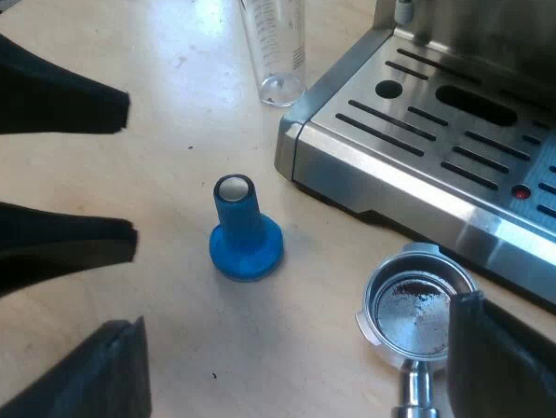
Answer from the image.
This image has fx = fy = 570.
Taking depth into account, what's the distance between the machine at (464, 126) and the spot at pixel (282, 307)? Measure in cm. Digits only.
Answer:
16.6
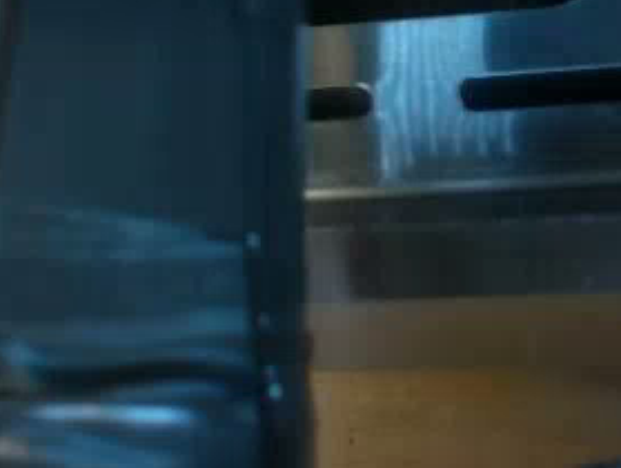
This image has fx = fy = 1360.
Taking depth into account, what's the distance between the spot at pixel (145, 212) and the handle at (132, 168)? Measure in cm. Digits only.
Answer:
0.3
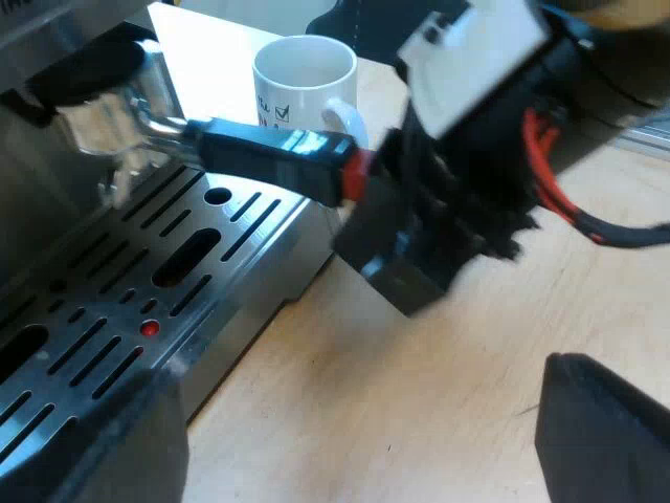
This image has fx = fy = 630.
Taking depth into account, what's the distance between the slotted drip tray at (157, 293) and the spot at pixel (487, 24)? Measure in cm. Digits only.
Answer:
25.0
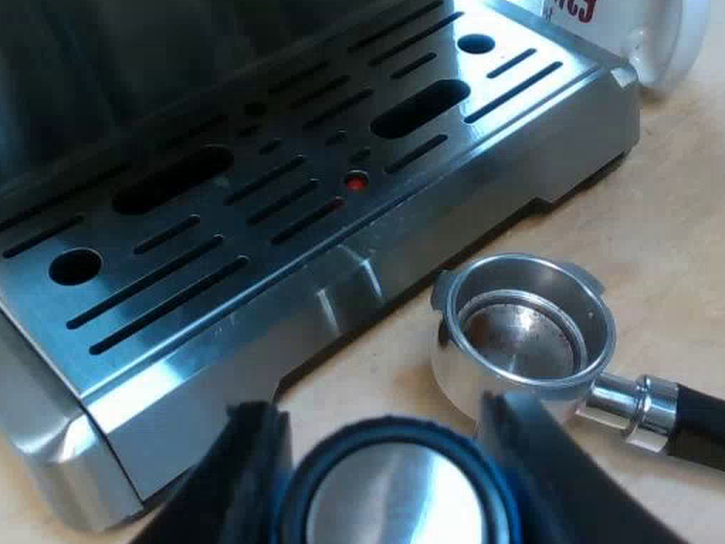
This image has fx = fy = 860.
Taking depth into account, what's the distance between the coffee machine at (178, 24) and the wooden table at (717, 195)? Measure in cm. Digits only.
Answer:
27.3
